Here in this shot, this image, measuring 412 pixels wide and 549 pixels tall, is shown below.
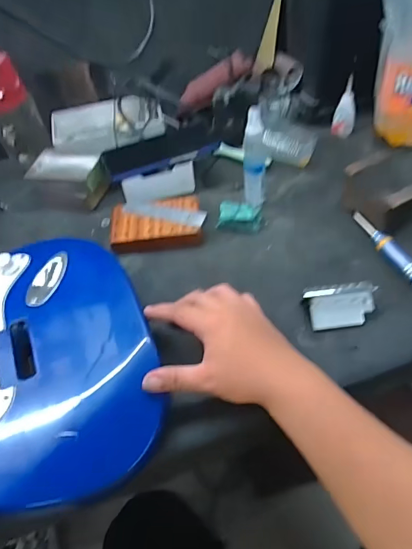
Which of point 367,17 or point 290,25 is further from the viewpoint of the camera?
point 290,25

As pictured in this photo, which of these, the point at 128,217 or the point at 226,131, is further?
the point at 226,131

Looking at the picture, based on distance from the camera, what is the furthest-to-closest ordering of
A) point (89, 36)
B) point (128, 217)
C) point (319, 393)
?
point (89, 36) > point (128, 217) > point (319, 393)

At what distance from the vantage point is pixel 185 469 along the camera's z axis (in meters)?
1.018

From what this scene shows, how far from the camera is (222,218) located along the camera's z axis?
1.895 feet

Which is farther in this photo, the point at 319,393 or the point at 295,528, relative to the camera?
the point at 295,528

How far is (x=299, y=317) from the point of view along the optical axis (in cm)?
48.0

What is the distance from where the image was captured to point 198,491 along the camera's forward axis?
100.6cm

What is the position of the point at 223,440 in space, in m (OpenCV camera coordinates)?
(0.045, 0.424, 1.023)

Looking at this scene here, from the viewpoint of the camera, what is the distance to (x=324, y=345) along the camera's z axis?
1.486 ft

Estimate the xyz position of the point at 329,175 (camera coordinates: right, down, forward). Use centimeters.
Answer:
(19.2, -15.2, 64.8)

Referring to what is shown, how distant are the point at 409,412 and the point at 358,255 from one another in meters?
0.724

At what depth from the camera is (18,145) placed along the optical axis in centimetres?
67.4

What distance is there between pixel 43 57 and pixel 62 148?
0.140m

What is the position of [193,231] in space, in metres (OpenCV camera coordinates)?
(-0.016, -0.056, 0.565)

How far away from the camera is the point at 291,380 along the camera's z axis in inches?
15.06

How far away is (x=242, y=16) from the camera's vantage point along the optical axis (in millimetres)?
701

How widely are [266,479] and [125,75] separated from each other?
913mm

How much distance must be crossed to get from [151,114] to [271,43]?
0.234 metres

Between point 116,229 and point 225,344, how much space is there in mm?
264

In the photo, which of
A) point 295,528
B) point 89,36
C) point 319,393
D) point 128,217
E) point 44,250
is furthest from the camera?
point 295,528

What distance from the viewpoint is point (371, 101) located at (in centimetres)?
69.2

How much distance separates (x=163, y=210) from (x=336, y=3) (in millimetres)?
365
